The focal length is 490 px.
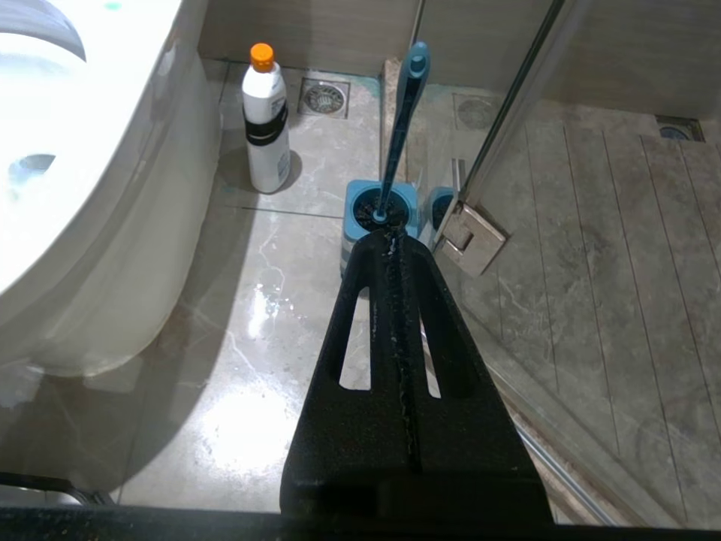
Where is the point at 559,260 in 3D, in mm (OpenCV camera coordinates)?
(185, -9, 459)

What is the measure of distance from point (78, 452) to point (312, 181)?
1.890 ft

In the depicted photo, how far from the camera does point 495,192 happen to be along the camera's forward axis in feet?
1.519

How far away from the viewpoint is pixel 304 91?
988 millimetres

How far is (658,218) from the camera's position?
0.379 m

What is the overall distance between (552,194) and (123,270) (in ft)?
1.553

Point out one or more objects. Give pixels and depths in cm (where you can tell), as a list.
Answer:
- brush [403,113]
- orange cap [261,56]: 66.2 cm

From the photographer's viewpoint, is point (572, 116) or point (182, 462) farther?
point (182, 462)

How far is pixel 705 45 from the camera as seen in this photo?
0.276 metres

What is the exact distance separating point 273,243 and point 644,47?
63.5 cm

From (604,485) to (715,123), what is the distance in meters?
0.529

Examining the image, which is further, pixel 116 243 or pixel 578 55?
pixel 116 243

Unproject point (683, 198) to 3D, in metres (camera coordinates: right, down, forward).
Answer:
(0.239, -0.053, 0.365)

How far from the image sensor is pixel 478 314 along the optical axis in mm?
619

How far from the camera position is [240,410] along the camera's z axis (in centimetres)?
71.0

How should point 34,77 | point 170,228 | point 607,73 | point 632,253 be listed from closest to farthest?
1. point 607,73
2. point 632,253
3. point 34,77
4. point 170,228

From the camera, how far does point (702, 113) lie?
1.001 ft

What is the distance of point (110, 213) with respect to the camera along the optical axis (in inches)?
17.03
